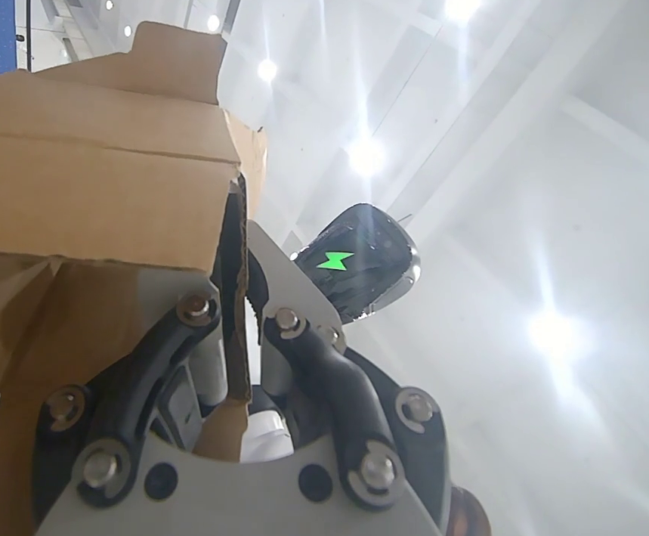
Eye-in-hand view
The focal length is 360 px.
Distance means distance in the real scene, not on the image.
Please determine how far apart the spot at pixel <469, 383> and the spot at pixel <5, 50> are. Roughly 5355 mm.
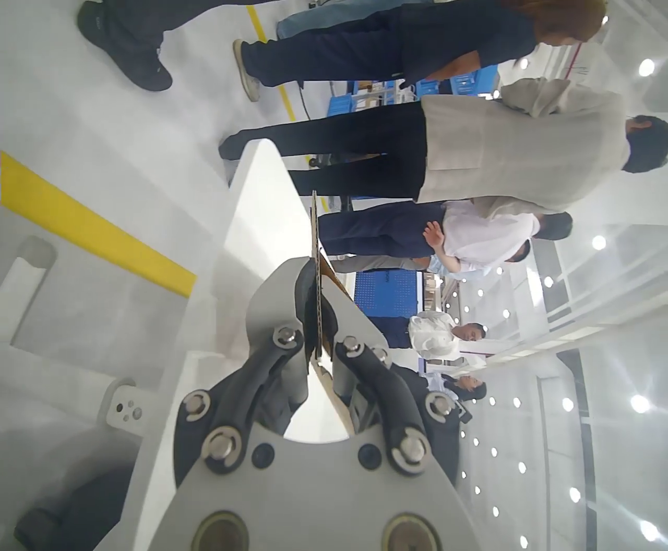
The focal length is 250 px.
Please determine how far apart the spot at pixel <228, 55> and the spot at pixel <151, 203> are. Roughly 862 mm.
